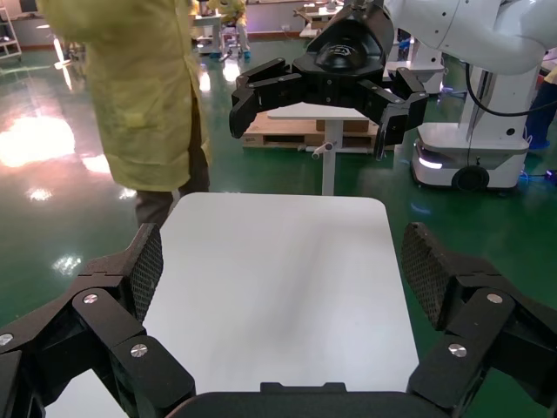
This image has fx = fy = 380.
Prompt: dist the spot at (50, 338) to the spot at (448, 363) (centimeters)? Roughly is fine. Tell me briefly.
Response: As the crow flies, the spot at (50, 338) to the spot at (448, 363) is 10 centimeters.

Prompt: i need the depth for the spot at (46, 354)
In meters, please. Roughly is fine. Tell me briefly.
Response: In this image, the depth of the spot at (46, 354) is roughly 0.09 meters.

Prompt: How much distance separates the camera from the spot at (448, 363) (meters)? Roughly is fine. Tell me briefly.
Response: The depth of the spot at (448, 363) is 0.08 meters.

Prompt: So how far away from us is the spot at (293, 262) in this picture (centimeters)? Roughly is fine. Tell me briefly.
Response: The range from the camera to the spot at (293, 262) is 75 centimeters.

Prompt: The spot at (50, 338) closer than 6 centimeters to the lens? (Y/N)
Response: N

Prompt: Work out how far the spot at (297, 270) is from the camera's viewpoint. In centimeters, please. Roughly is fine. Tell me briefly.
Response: The spot at (297, 270) has a depth from the camera of 73 centimeters.

